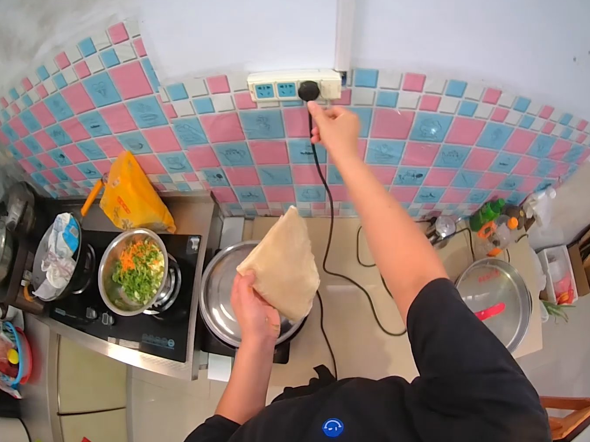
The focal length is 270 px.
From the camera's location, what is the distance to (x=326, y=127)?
17.05 inches

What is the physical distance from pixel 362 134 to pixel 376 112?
7.7 centimetres

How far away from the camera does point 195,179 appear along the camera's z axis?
830 millimetres

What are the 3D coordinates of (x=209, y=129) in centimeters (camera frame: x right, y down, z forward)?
(-21.0, -22.3, 60.6)

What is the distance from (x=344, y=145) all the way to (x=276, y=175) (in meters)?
0.411

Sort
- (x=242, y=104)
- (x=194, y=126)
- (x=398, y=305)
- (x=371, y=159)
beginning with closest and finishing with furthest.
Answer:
1. (x=398, y=305)
2. (x=242, y=104)
3. (x=194, y=126)
4. (x=371, y=159)

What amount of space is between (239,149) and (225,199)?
29.4cm

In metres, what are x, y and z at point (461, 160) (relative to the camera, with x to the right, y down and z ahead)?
(0.481, -0.174, 0.659)

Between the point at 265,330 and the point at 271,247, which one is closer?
the point at 265,330

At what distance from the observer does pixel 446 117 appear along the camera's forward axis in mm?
526

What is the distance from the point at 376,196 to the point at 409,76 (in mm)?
283

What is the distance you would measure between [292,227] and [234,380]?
0.893ft

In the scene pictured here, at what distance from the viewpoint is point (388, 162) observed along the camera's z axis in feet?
2.298

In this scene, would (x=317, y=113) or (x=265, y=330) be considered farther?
(x=317, y=113)

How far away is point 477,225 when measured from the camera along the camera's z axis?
0.990 metres

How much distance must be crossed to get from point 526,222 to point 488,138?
2.600 ft

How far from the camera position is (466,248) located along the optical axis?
964mm

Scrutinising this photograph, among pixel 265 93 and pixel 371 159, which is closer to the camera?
pixel 265 93

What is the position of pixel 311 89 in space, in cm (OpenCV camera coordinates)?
(2.8, -23.8, 44.7)

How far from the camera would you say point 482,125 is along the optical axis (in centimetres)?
52.5

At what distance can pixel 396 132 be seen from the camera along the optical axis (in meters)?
0.597

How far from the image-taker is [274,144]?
65.7cm

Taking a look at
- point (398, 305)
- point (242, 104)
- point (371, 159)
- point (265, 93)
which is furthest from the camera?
point (371, 159)
